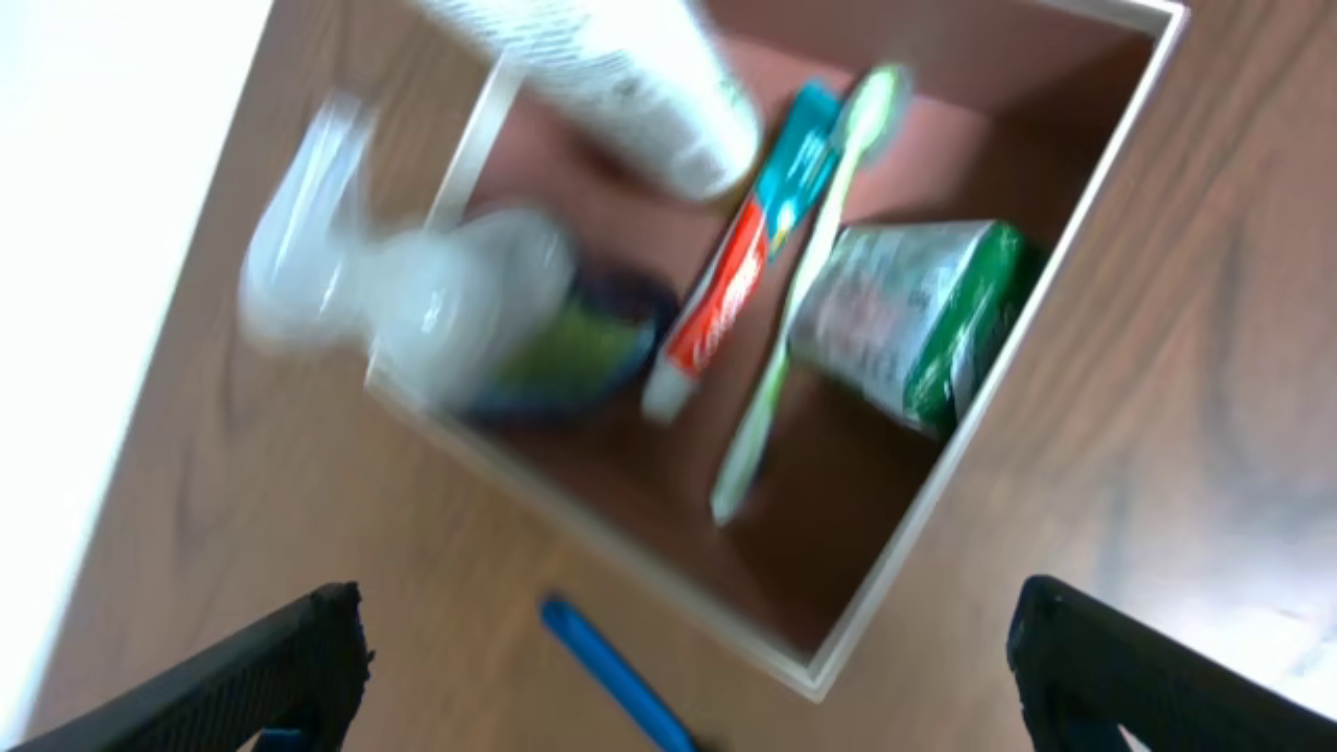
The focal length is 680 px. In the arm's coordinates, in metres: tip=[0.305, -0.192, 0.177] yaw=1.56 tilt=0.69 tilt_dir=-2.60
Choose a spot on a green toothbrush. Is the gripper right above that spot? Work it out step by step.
Green toothbrush: at (874, 105)
Spot straight below the gripper: (857, 517)
Gap right in the image ≈ 0.012 m
Gap up in the image ≈ 0.158 m
Image right, in the arm's axes = (cos(yaw), sin(yaw)) = (cos(1.56), sin(1.56)) = (0.011, 1.000)
Image up, in the arm's axes = (-sin(yaw), cos(yaw)) = (-1.000, 0.011)
Move = gap right · image right + gap up · image up = 0.012 · (0.011, 1.000) + 0.158 · (-1.000, 0.011) = (-0.158, 0.014) m
New position = tip + move = (0.305, -0.192) + (-0.158, 0.014) = (0.147, -0.178) m
Distance to move = √((-0.158)² + 0.014²) = 0.159 m
Lined up (within 0.02 m)? 0.159 ≥ 0.02, so no
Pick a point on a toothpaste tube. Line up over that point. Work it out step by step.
Toothpaste tube: at (801, 163)
Spot straight below the gripper: (857, 517)
Gap right in the image ≈ -0.017 m
Gap up in the image ≈ 0.140 m
Image right, in the arm's axes = (cos(yaw), sin(yaw)) = (cos(1.56), sin(1.56)) = (0.011, 1.000)
Image up, in the arm's axes = (-sin(yaw), cos(yaw)) = (-1.000, 0.011)
Move = gap right · image right + gap up · image up = -0.017 · (0.011, 1.000) + 0.140 · (-1.000, 0.011) = (-0.140, -0.015) m
New position = tip + move = (0.305, -0.192) + (-0.140, -0.015) = (0.165, -0.207) m
Distance to move = √((-0.140)² + (-0.015)²) = 0.141 m
Already lined up (within 0.02 m)? 0.141 ≥ 0.02, so no
